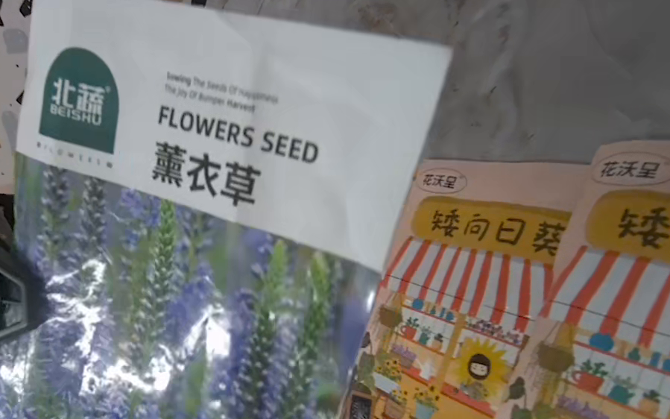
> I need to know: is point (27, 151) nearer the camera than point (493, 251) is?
Yes
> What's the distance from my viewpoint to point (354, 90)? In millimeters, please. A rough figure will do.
The image puts point (354, 90) at a depth of 110 millimetres.
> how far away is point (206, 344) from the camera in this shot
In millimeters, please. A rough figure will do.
In this image, the depth of point (206, 344) is roughly 119 millimetres.
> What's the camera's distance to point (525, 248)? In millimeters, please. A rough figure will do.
Seen from the camera, point (525, 248) lies at a depth of 254 millimetres.
